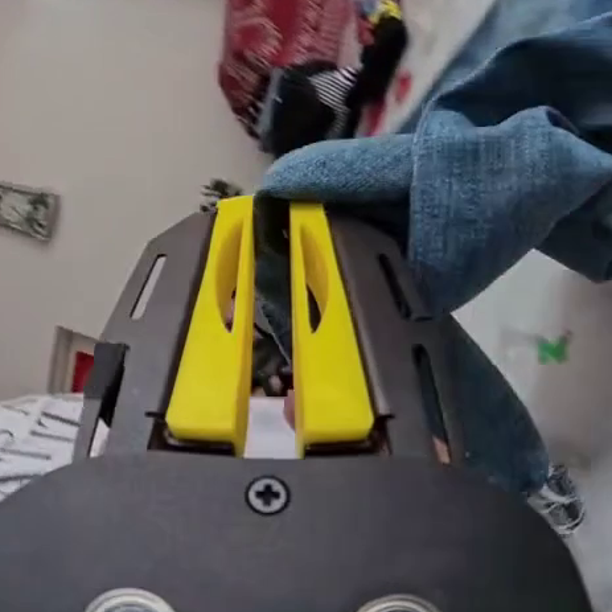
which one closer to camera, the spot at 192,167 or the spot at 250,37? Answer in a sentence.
Of the spot at 192,167 and the spot at 250,37, the shallower in depth is the spot at 250,37.
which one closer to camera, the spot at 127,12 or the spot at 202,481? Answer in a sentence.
Of the spot at 127,12 and the spot at 202,481, the shallower in depth is the spot at 202,481.
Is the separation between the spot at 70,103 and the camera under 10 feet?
yes
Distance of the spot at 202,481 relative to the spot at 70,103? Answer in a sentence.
The spot at 70,103 and the spot at 202,481 are 8.8 feet apart.
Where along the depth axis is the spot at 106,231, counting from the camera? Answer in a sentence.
The spot at 106,231 is at a depth of 6.9 feet.
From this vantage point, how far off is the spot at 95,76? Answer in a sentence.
Seen from the camera, the spot at 95,76 lies at a depth of 6.1 feet.
